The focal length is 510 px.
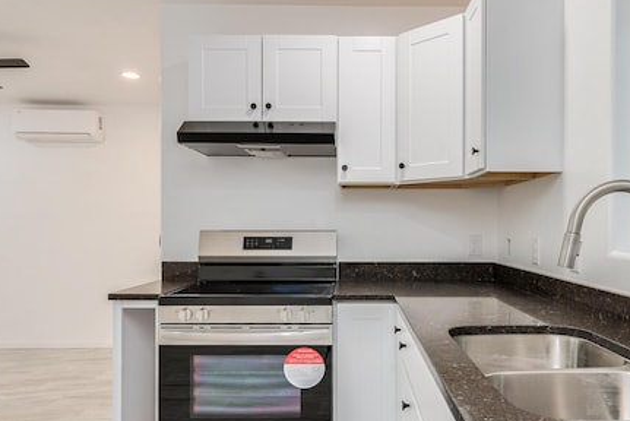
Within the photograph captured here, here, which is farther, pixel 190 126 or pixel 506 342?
pixel 190 126

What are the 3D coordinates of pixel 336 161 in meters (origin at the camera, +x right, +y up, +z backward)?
(0.13, 0.26, -2.74)

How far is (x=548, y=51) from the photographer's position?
197 centimetres

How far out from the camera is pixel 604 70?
1646mm

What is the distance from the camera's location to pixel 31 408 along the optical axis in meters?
3.51

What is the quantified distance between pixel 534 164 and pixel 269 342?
4.35ft

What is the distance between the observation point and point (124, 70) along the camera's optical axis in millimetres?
4280

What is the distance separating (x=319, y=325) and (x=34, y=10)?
2549 millimetres

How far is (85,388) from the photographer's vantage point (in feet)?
13.0

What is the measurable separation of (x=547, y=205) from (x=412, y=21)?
1.41 meters

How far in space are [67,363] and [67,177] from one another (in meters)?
1.83

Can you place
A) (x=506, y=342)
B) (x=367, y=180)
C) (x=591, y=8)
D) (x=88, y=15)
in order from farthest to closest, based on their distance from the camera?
1. (x=88, y=15)
2. (x=367, y=180)
3. (x=591, y=8)
4. (x=506, y=342)

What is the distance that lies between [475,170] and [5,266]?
5058 mm

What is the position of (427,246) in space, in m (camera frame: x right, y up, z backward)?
(0.66, -0.21, -2.91)

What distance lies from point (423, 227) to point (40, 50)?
301 cm

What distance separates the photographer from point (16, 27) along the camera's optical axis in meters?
3.45

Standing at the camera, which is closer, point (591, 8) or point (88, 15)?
point (591, 8)

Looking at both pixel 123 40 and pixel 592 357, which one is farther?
pixel 123 40

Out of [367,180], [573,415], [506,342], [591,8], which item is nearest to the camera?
[573,415]

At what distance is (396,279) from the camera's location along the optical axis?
2852mm

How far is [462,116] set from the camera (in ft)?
7.22

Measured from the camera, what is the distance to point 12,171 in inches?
212

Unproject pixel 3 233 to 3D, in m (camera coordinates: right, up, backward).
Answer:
(-3.08, -0.23, -5.38)
